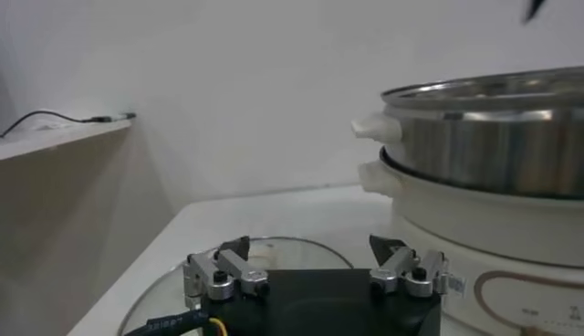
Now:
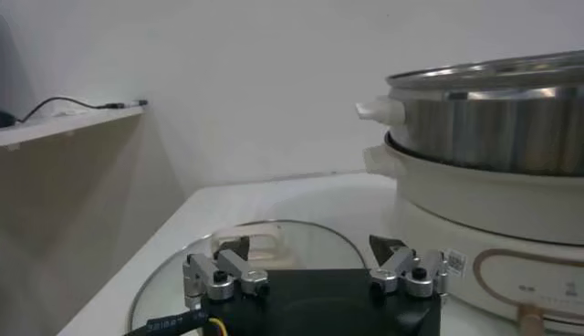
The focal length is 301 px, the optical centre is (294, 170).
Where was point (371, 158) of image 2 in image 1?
[367, 174]
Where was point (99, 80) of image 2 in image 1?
[84, 93]
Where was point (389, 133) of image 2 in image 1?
[384, 150]
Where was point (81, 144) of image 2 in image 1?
[65, 158]
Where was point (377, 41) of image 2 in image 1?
[368, 55]
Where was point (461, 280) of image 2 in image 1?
[461, 302]
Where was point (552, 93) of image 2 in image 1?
[548, 116]
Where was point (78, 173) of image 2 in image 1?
[61, 188]
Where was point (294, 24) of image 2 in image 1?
[285, 37]
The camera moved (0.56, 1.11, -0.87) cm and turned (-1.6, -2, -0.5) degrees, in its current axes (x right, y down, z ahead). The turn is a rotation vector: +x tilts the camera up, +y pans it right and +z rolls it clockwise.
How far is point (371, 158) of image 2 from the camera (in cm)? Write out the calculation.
Match in image 1: (367, 174)
Lens distortion: small
Corrected for the turn = (367, 174) rotated by (1.6, 2, 0.5) degrees = (378, 166)
Parallax in y = 166 - 158 = 8 px, too small to triangulate
Estimated depth: about 35.1 cm
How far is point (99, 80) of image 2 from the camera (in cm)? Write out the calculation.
Match in image 1: (84, 93)
Lens distortion: small
Corrected for the turn = (84, 93) rotated by (1.6, 2, 0.5) degrees = (98, 84)
Parallax in y = 84 - 80 = 4 px, too small to triangulate
Estimated depth: about 66.3 cm
